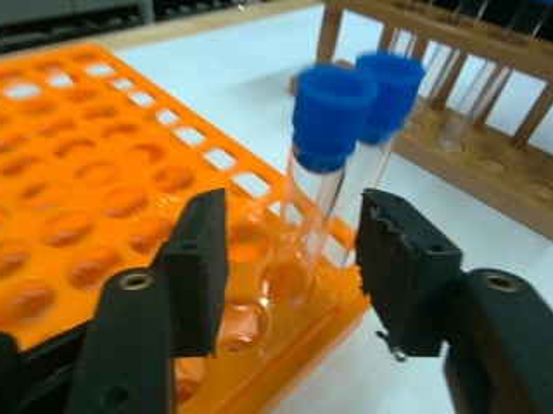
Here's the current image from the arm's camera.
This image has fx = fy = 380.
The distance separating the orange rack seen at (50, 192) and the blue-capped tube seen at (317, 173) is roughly 11.6 cm.
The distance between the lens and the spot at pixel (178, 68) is 33.8 cm.
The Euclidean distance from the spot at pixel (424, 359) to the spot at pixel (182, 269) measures 13.2 cm.
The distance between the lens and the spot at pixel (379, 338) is 16.6 cm.
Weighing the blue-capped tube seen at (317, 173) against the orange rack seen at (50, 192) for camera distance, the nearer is the blue-capped tube.
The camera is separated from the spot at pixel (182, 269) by 7.2 cm.
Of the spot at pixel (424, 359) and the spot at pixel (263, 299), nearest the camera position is the spot at pixel (263, 299).
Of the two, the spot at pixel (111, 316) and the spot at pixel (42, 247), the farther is the spot at pixel (42, 247).
